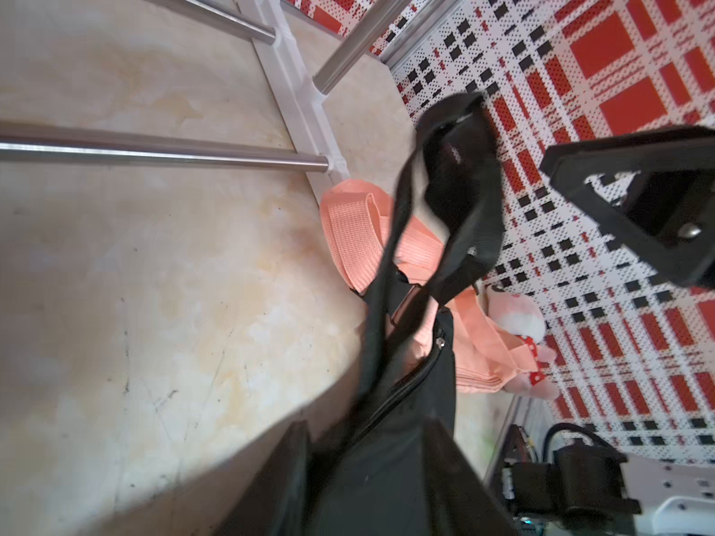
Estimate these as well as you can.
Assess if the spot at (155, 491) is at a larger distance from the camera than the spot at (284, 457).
Yes
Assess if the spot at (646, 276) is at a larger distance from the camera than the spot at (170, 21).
Yes
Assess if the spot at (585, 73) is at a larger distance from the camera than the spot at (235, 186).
Yes
